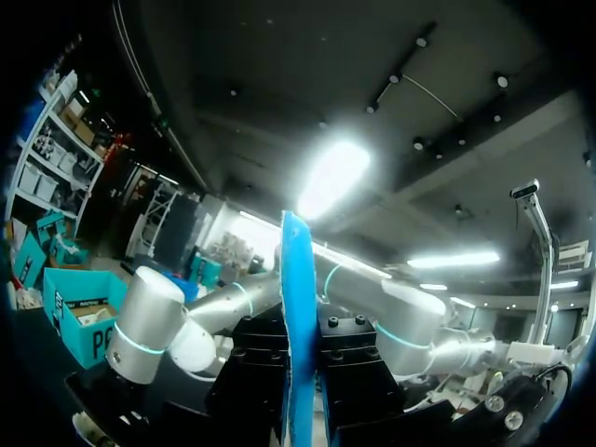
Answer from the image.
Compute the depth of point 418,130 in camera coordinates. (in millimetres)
Roughly 1911 mm from the viewpoint.
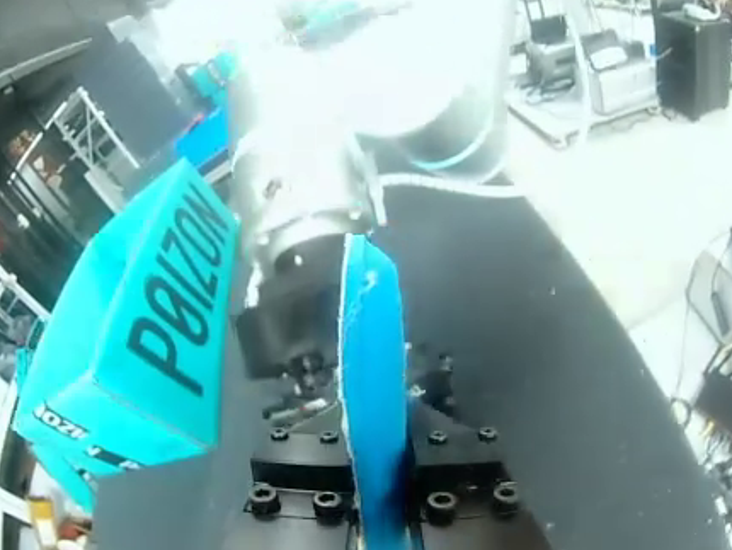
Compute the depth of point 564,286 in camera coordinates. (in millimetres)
Roughly 269 mm from the viewpoint.
